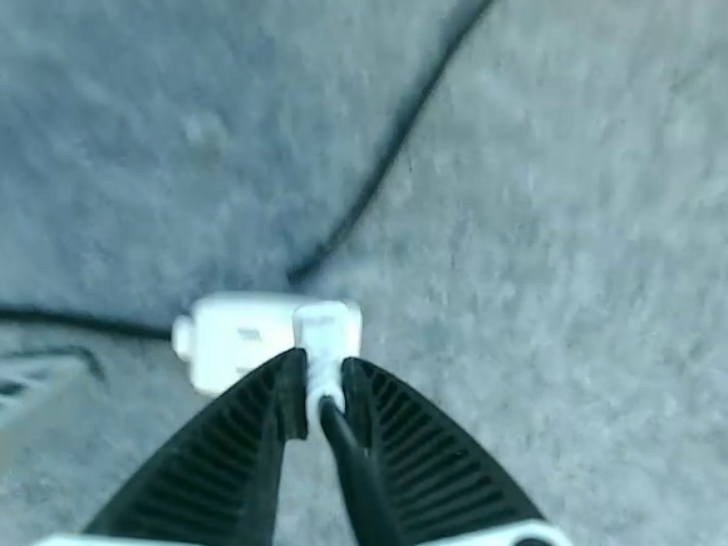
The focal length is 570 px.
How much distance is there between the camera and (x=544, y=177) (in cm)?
19.3

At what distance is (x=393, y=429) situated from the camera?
104 mm

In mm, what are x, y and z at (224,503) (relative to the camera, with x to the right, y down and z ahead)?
(-21, 35, 87)

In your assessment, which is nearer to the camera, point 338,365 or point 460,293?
point 338,365

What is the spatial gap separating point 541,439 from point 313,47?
0.156m

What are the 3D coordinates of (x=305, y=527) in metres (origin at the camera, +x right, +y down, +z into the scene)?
(-0.021, 0.092, 0.207)

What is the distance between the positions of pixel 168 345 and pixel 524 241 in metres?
0.129

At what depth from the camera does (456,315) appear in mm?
198

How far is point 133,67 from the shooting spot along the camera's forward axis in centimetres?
19.5

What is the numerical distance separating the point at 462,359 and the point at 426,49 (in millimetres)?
106

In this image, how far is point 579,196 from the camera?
193 mm

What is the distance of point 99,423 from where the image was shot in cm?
20.6

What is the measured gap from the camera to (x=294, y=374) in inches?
4.80

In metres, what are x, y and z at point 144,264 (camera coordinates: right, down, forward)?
(-0.077, -0.003, 0.200)

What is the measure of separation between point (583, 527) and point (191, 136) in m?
0.193

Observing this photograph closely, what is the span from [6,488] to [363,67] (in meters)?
0.200

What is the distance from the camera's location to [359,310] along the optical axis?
198 mm

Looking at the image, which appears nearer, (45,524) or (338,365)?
(338,365)

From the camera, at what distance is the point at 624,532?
0.664 ft

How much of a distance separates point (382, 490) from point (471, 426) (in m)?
0.118
